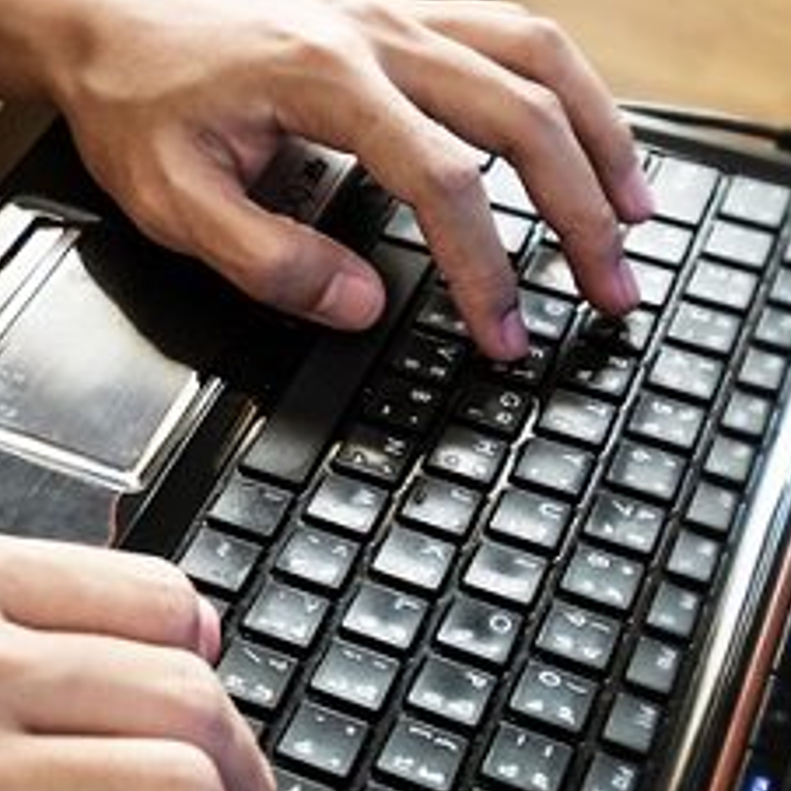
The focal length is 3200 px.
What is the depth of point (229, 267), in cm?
87.4
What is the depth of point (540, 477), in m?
0.818
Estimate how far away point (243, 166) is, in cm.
90.7
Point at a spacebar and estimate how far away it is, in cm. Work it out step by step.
Position in the image: (330, 379)
Edges: (264, 477), (414, 253)
Span in pixels = √((414 - 264)² + (477 - 253)²) = 270 px
Actual span ≈ 7.1 cm
Depth = focal length × actual span / span in pixels = 3200 × 7.1 / 270 = 84.1 cm
